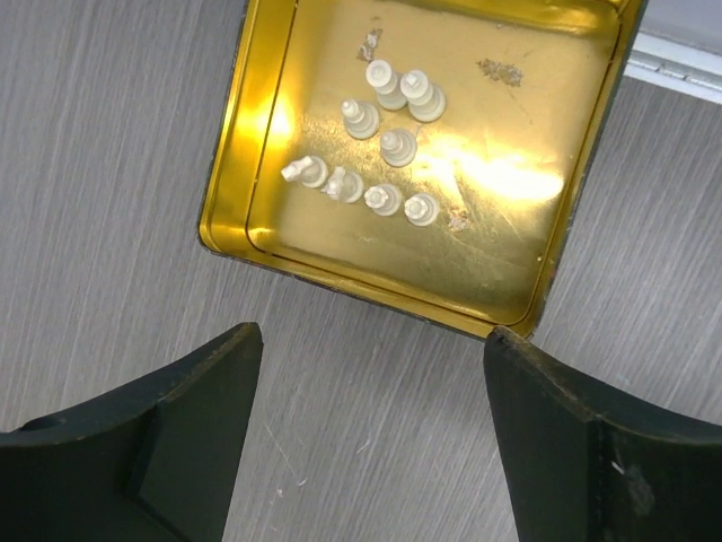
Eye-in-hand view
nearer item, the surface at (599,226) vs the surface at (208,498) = the surface at (208,498)
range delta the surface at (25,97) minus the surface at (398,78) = 8.0 centimetres
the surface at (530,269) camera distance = 25.3 centimetres
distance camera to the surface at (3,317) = 35.7 centimetres
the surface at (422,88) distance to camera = 22.4 centimetres
